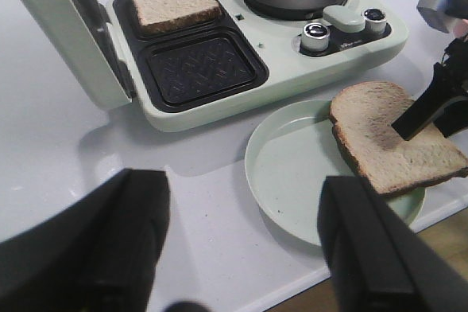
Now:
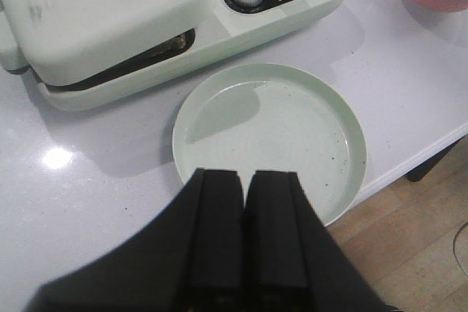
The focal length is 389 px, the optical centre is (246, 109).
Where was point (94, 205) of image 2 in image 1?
[179, 211]
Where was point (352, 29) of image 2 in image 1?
[410, 75]
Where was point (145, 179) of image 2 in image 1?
[221, 193]
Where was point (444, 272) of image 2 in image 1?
out of view
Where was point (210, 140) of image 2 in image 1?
[278, 163]
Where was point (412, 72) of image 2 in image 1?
out of view
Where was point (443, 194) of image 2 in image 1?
out of view
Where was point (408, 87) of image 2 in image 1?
hidden
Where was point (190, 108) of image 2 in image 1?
[261, 135]
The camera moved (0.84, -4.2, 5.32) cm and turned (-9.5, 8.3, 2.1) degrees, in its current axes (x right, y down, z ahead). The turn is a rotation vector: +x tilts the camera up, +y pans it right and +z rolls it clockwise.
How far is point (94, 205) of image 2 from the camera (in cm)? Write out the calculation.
Match in image 1: (179, 211)
Lens distortion: small
Without the rotation = (179, 211) rotated by (9.5, -8.3, -2.1) degrees = (125, 150)
Shift in y = 150 - 205 = -55 px
Pixels from centre = 150 - 109 = 41 px
Depth = (focal length * move down - pixels from centre * move ahead) / shift = (389 * (-4.2) - 41 * 5.32) / (-55) = (-1633.8 - 218.12) / (-55) = -1851.92 / (-55) = 33.7 cm
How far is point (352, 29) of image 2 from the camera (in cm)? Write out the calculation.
Match in image 1: (410, 75)
Lens distortion: small
Without the rotation = (410, 75) rotated by (9.5, -8.3, -2.1) degrees = (348, 7)
Shift in y = 7 - 29 = -22 px
Pixels from centre = 7 - 109 = -102 px
Depth = (focal length * move down - pixels from centre * move ahead) / shift = (389 * (-4.2) - (-102) * 5.32) / (-22) = (-1633.8 - (-542.64)) / (-22) = -1091.16 / (-22) = 49.6 cm
